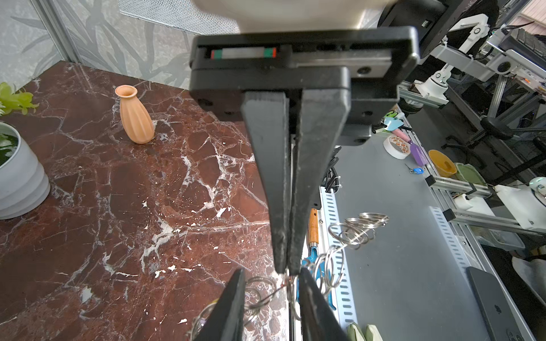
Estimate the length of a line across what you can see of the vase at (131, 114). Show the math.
Physical span ≈ 5.7 cm
Endpoints: (121, 119), (145, 108)
Span in the image = √((145 - 121)² + (119 - 108)²) = 26 px
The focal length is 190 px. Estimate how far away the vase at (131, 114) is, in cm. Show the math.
Depth = focal length × physical span / span in the image = 190 × 5.7 / 26 = 41.7 cm
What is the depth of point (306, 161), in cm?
8.1
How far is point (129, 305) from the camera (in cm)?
31.2
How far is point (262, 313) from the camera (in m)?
0.35
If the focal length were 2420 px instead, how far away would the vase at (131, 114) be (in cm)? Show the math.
Depth = focal length × physical span / span in the image = 2420 × 5.7 / 26 = 530.5 cm
